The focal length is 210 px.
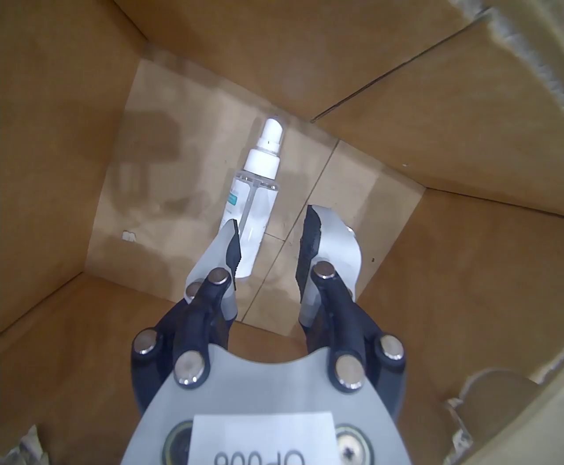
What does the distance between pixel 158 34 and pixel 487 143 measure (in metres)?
0.205

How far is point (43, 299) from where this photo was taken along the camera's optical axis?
16.1 cm

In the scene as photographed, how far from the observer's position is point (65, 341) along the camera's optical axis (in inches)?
5.61

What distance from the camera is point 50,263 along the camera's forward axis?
0.511 ft

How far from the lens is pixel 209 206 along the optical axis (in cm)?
20.0

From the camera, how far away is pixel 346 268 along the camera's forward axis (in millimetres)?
93

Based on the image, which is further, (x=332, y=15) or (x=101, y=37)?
(x=101, y=37)

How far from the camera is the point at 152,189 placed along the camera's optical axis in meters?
0.191

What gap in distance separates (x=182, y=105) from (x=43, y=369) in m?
0.209

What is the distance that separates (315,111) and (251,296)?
0.189 meters

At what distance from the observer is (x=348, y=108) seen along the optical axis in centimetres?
12.4

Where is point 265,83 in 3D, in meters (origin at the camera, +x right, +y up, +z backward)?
(-0.004, 0.099, -0.142)

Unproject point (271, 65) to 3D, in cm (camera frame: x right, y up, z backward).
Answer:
(0.0, 9.1, -11.6)

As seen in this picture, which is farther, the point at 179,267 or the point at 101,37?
the point at 179,267

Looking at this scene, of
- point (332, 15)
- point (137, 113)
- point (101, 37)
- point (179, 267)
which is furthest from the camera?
point (179, 267)

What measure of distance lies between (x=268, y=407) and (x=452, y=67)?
0.114 m

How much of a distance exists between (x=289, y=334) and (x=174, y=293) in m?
0.140

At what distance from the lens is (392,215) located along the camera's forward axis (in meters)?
0.215

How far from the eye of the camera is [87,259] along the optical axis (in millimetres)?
203

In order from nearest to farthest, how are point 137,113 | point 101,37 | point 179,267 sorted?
point 101,37, point 137,113, point 179,267

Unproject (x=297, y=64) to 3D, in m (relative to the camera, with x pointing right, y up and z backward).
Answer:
(0.013, 0.082, -0.103)

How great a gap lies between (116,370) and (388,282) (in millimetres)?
244
